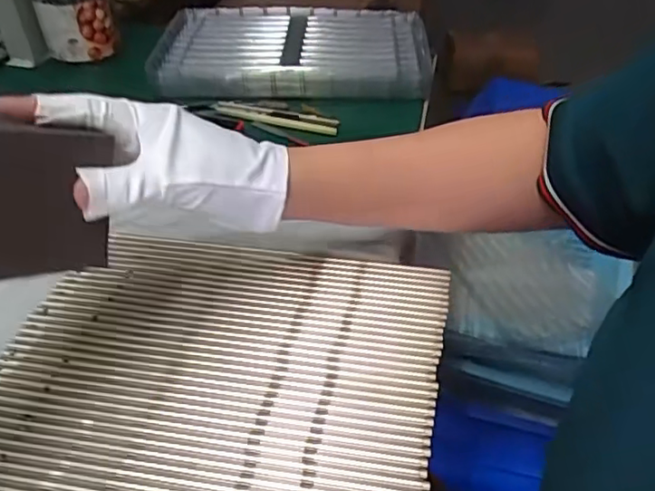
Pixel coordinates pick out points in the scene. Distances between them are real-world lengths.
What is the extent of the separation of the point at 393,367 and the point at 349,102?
0.319m

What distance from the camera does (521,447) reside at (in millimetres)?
843

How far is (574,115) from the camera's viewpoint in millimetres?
349

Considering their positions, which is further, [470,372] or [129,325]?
[470,372]

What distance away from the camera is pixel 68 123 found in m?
0.300

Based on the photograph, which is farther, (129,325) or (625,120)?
(129,325)

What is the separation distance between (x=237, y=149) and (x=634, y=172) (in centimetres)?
20.7

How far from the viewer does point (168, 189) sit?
310 millimetres

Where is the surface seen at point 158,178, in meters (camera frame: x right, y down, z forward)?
(-0.085, -0.034, 0.309)

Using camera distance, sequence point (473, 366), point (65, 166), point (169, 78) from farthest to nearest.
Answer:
1. point (473, 366)
2. point (169, 78)
3. point (65, 166)

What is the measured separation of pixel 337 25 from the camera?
68.6cm

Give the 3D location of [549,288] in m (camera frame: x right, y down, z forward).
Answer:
(0.282, 0.055, 0.763)

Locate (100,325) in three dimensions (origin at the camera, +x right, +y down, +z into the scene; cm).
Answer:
(-14.1, 5.0, 37.8)

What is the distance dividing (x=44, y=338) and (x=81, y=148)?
140 mm

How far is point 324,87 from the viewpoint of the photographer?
0.606 metres

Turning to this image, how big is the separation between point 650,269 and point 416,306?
147 millimetres

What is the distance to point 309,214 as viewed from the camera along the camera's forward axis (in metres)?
0.385

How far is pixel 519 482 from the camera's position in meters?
0.878

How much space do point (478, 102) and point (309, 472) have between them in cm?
127.8

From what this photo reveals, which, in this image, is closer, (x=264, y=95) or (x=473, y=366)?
(x=264, y=95)

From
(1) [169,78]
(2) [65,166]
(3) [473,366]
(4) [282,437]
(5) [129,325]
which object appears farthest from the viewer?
(3) [473,366]

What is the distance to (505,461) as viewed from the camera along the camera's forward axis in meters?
0.871

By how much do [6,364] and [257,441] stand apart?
15.9 cm
